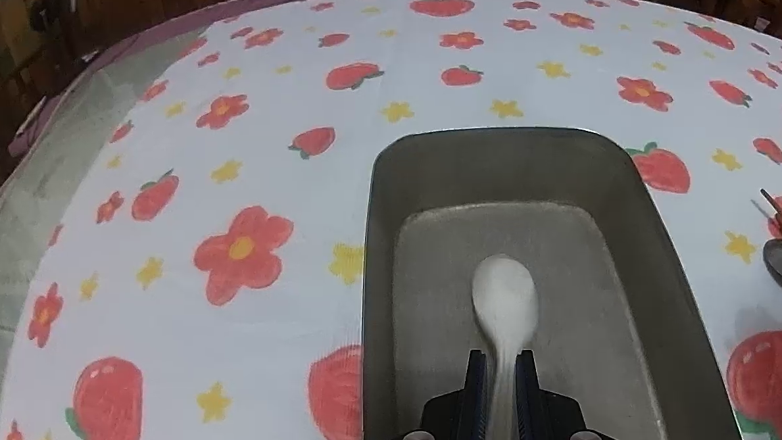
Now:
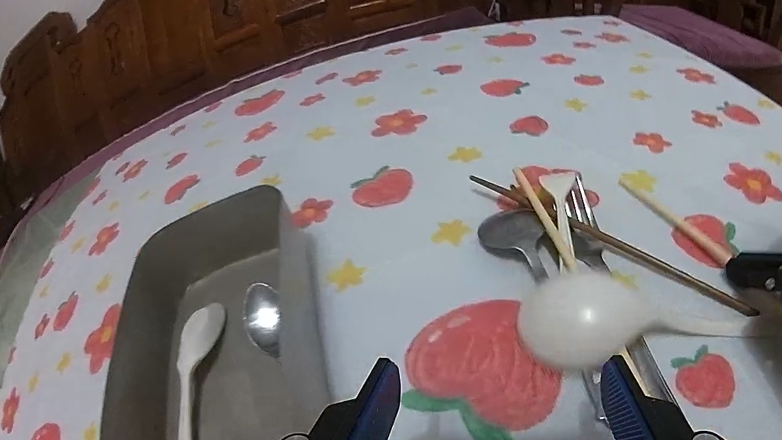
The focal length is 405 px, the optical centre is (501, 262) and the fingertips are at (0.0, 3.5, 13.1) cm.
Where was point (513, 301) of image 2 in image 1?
out of view
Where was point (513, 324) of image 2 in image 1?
out of view
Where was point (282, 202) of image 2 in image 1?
[626, 159]
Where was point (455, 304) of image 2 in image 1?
[758, 327]
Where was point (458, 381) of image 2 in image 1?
[768, 407]
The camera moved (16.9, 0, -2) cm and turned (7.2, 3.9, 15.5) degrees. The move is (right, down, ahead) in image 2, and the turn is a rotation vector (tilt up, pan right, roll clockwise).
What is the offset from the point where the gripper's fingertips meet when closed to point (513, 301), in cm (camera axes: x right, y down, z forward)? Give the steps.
In image 1: out of view, so can't triangulate
Estimated depth ≈ 22.4 cm
Right of the camera = (x − centre x) × depth ÷ focal length = (513 − 501) × 22.4 ÷ 405 = 0.7 cm
Down from the camera = (y − centre y) × depth ÷ focal length = (301 − 262) × 22.4 ÷ 405 = 2.2 cm
From the fingertips = (right, down, depth) − fingertips = (0.7, 2.2, 22.4) − (0.0, 3.5, 13.1) = (0.7, -1.3, 9.3) cm
If I closed now, would that point be between the fingertips? no
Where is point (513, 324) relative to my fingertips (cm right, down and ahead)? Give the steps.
In image 1: out of view, so can't triangulate
Estimated depth ≈ 21.3 cm
Right of the camera = (x − centre x) × depth ÷ focal length = (513 − 501) × 21.3 ÷ 405 = 0.6 cm
Down from the camera = (y − centre y) × depth ÷ focal length = (324 − 262) × 21.3 ÷ 405 = 3.3 cm
From the fingertips = (right, down, depth) − fingertips = (0.6, 3.3, 21.3) − (0.0, 3.5, 13.1) = (0.6, -0.2, 8.2) cm
If I closed now, would that point be between the fingertips? no
